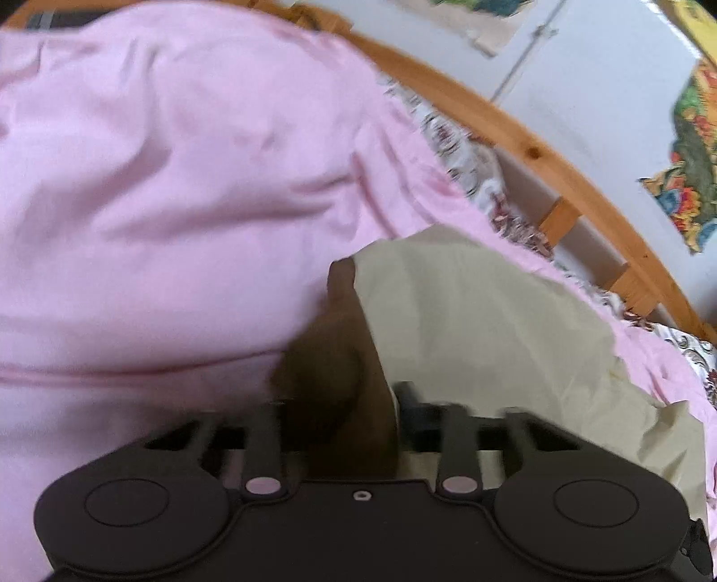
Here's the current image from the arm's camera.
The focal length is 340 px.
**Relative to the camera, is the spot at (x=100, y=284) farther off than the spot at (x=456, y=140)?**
No

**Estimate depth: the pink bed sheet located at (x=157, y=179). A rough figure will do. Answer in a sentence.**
In this image, the depth of the pink bed sheet located at (x=157, y=179) is roughly 125 mm.

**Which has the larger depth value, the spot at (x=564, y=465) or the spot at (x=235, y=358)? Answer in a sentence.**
Measured from the camera, the farther of the spot at (x=564, y=465) and the spot at (x=235, y=358) is the spot at (x=235, y=358).

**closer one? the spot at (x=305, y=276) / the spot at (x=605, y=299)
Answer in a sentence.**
Between the spot at (x=305, y=276) and the spot at (x=605, y=299), the one more in the foreground is the spot at (x=305, y=276).

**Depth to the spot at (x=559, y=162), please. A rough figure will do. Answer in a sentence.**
Relative to the camera, the spot at (x=559, y=162) sits at a depth of 421 mm.

